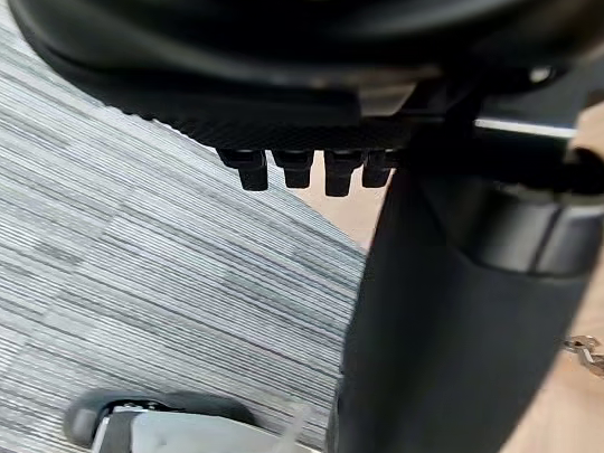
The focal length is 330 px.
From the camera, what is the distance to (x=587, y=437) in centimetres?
46.4

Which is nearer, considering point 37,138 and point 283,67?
point 283,67

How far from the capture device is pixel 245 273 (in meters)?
0.503

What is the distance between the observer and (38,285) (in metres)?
0.420

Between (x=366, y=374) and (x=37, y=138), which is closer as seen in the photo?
(x=366, y=374)

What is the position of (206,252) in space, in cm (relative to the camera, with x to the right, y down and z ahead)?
(-14.0, 3.8, 49.7)

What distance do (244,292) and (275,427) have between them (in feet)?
0.618

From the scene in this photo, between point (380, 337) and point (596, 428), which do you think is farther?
point (596, 428)

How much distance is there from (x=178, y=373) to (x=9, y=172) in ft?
1.111

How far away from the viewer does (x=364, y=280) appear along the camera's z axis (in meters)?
0.066

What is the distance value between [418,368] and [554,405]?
60.6 centimetres

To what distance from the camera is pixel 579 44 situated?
4.2cm

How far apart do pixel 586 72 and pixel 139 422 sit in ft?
1.440

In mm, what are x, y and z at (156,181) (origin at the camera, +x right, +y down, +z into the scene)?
(-215, -66, 511)

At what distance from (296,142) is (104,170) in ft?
1.653

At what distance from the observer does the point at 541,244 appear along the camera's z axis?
42 millimetres

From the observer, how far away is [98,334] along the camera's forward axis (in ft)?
1.375

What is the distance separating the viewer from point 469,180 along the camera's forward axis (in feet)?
0.148

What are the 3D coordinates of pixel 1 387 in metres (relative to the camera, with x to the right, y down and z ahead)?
(-0.334, 0.180, 0.375)

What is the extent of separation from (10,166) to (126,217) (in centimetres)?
15.2

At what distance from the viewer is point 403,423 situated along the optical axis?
2.29 inches
